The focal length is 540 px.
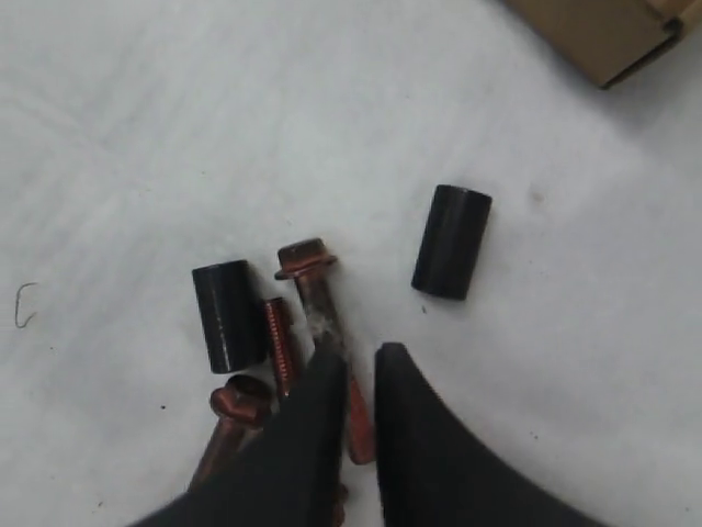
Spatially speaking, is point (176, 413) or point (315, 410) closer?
point (315, 410)

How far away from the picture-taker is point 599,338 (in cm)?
17.1

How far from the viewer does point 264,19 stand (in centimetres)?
17.7

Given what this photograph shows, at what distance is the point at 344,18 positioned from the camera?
174mm

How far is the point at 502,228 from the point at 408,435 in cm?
10.0

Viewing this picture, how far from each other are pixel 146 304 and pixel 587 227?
14.7 cm

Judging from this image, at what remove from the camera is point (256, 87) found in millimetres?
178

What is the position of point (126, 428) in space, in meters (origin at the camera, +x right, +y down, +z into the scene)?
(-0.078, 0.065, 0.187)

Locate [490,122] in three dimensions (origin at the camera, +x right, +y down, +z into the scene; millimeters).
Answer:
(44, -37, 171)

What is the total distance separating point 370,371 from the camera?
0.584ft

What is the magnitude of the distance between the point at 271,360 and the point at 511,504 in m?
0.12

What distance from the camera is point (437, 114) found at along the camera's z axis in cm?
17.3

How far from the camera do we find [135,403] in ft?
0.61

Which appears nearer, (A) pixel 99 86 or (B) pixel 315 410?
(B) pixel 315 410

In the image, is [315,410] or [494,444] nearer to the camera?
[315,410]

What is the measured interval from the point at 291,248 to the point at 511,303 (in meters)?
0.07

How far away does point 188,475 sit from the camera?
185mm

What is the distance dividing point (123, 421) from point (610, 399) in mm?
161

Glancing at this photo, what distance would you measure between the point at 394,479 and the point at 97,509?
0.14 m

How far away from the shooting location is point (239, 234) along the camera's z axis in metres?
0.18

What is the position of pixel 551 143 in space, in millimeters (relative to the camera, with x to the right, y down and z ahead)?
(62, -30, 170)
